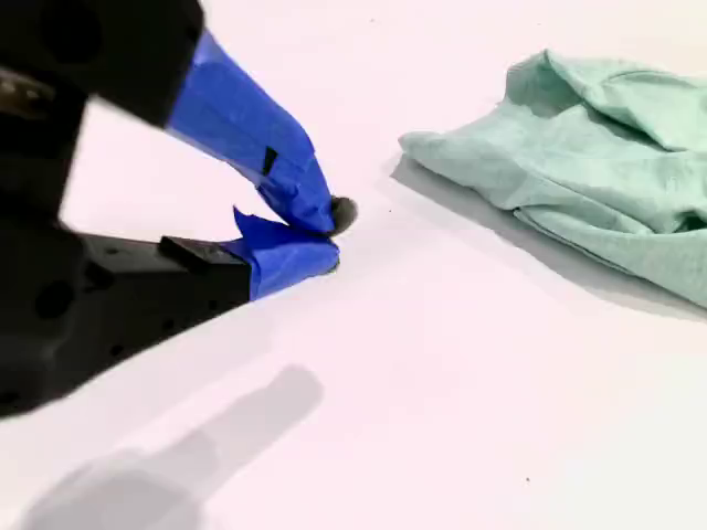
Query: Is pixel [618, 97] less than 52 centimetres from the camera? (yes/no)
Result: yes
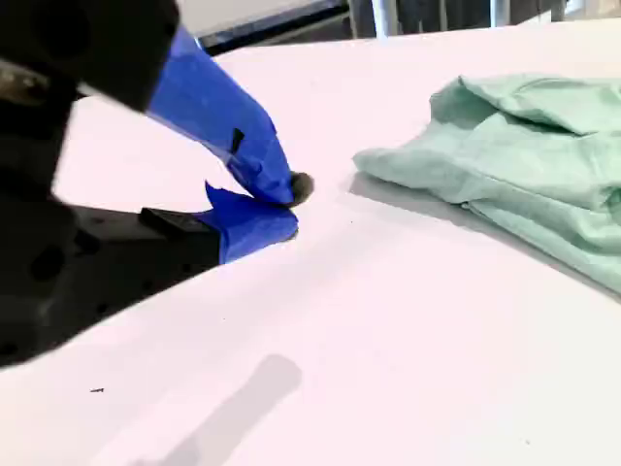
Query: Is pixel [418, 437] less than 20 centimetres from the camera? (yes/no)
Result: yes
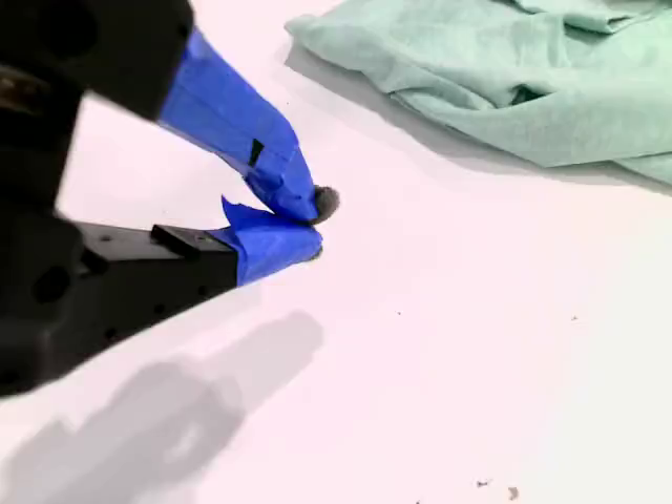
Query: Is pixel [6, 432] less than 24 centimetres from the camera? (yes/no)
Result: yes
